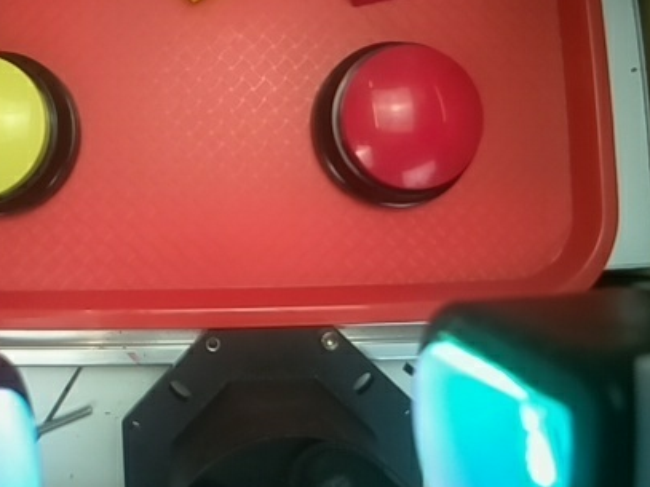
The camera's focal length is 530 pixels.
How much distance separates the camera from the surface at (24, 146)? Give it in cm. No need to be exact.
23cm
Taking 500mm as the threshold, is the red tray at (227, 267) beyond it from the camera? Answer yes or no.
No
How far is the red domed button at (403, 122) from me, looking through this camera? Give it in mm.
261mm
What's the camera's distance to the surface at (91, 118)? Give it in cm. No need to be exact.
26cm
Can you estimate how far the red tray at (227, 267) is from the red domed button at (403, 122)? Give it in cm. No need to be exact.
12cm
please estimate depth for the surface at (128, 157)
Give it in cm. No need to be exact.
27cm
